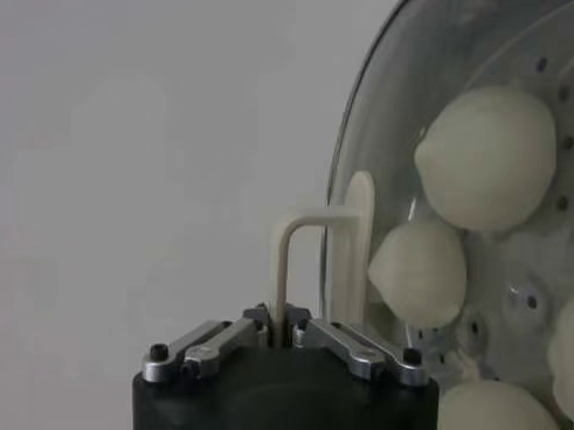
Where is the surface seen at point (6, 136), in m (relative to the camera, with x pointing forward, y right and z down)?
(0.400, -0.309, -0.087)

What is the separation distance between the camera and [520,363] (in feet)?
0.684

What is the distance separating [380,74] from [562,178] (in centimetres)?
10.8

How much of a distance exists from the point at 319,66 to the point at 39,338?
46.6cm

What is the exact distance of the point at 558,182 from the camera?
0.194 meters

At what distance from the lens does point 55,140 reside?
16.10 inches

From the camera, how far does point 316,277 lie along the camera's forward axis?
489 mm

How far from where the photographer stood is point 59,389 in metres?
0.455

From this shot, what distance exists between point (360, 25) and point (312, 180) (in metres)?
0.186

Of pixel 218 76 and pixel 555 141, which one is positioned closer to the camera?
pixel 555 141

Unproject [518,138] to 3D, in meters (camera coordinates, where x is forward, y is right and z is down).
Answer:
(0.183, 0.106, -0.035)

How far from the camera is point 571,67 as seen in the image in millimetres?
189

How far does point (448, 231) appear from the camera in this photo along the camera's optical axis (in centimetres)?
24.7

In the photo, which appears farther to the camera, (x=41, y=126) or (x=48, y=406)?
(x=48, y=406)

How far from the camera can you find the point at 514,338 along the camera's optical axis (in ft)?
0.699

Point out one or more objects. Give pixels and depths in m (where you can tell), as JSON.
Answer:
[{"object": "steamed baozi", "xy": [488, 152], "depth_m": 0.187}, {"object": "glass lid", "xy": [375, 152]}]

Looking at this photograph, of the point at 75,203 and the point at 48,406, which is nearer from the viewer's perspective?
the point at 75,203

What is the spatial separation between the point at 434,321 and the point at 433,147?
10.5cm
